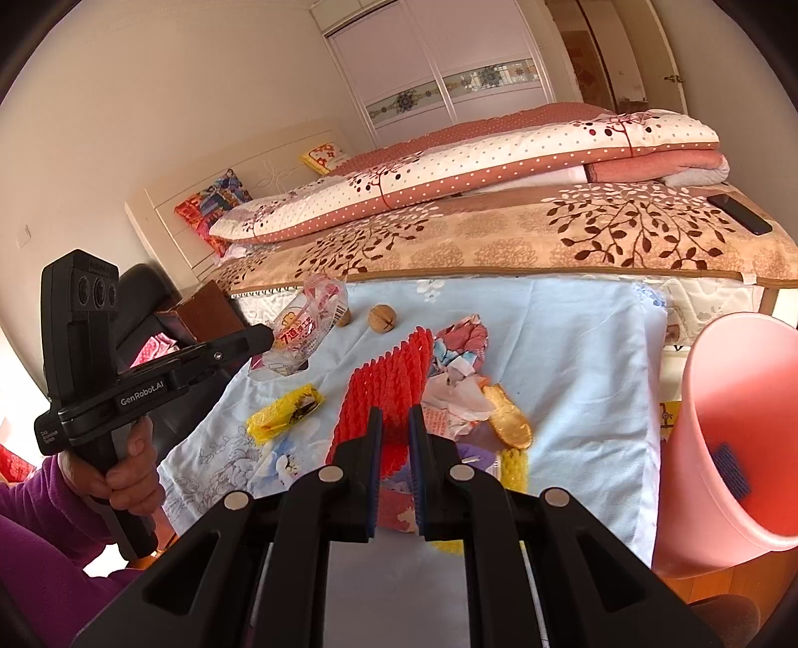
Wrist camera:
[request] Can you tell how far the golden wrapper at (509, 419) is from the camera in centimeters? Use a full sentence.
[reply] The estimated depth of the golden wrapper at (509, 419) from the camera is 22.4 centimeters.
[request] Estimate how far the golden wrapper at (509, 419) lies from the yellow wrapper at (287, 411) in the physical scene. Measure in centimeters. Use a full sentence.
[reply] Measured point to point, the yellow wrapper at (287, 411) and the golden wrapper at (509, 419) are 22.3 centimeters apart.
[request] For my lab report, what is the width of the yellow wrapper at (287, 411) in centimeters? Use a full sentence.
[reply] Edge to edge, the yellow wrapper at (287, 411) spans 3.4 centimeters.
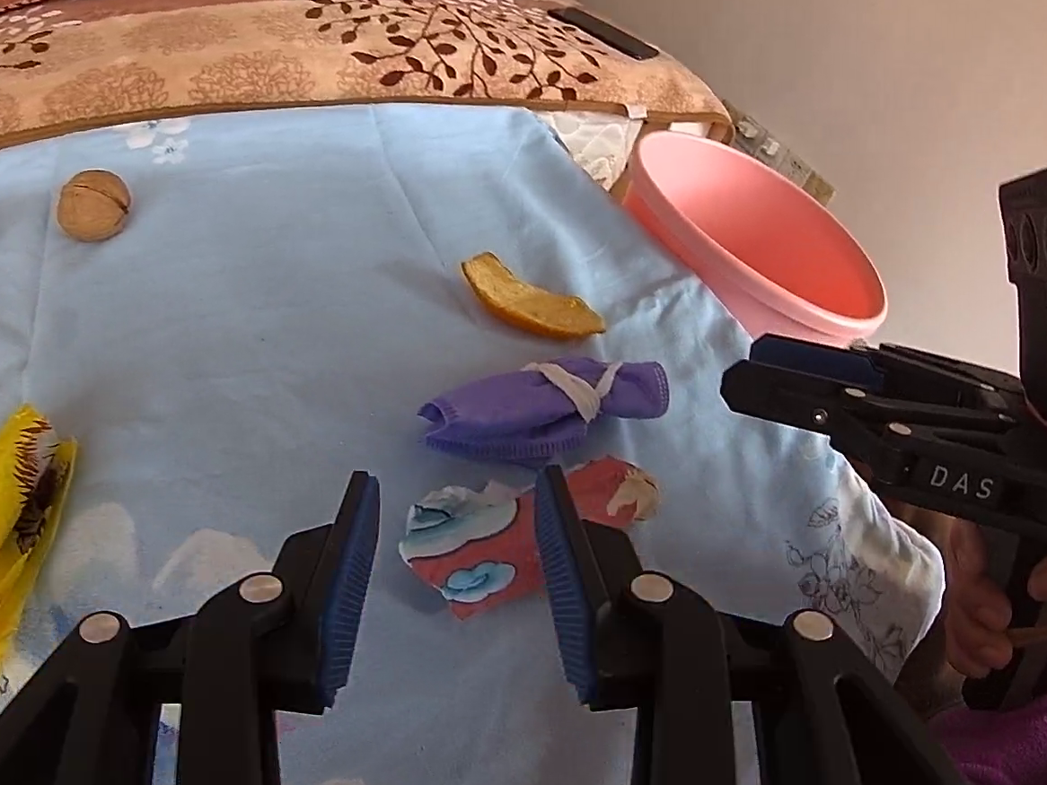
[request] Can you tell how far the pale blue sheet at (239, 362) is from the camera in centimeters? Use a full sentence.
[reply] The estimated depth of the pale blue sheet from the camera is 20.4 centimeters.
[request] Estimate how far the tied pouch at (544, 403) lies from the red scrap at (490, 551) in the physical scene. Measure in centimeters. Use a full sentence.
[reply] Measured point to point, the red scrap and the tied pouch are 5.6 centimeters apart.
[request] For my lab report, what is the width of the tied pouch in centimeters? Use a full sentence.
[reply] Edge to edge, the tied pouch spans 3.5 centimeters.
